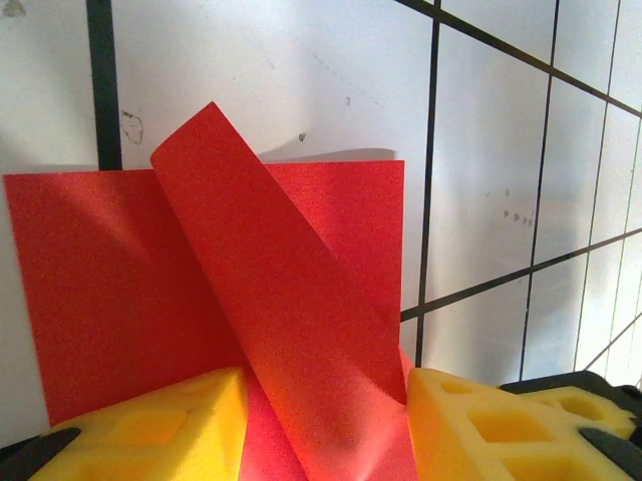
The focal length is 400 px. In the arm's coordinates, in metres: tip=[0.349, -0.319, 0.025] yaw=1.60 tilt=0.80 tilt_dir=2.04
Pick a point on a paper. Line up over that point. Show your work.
Paper: at (272, 302)
Going straight down, the gripper lands at: (325, 387)
Error right in the image ≈ -0.016 m
Error up in the image ≈ 0.024 m
Image right, in the arm's axes = (cos(yaw), sin(yaw)) = (cos(1.60), sin(1.60)) = (-0.029, 1.000)
Image up, in the arm's axes = (-sin(yaw), cos(yaw)) = (-1.000, -0.029)
Move = error right × image right + error up × image up = -0.016 × (-0.029, 1.000) + 0.024 × (-1.000, -0.029) = (-0.024, -0.017) m
Goal = tip + move = (0.349, -0.319) + (-0.024, -0.017) = (0.325, -0.336) m
Distance to move = √((-0.024)² + (-0.017)²) = 0.029 m
Lined up already (within 0.02 m)? 0.029 ≥ 0.02, so no
